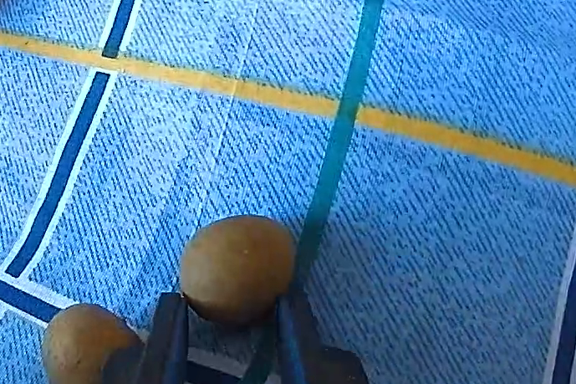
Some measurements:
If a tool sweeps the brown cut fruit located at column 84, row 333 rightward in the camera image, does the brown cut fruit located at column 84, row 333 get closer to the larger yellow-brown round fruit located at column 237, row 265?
yes
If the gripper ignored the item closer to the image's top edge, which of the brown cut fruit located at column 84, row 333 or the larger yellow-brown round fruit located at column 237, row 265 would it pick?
the brown cut fruit
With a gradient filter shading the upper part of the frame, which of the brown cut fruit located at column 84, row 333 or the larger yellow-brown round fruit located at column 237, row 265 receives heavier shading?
the larger yellow-brown round fruit
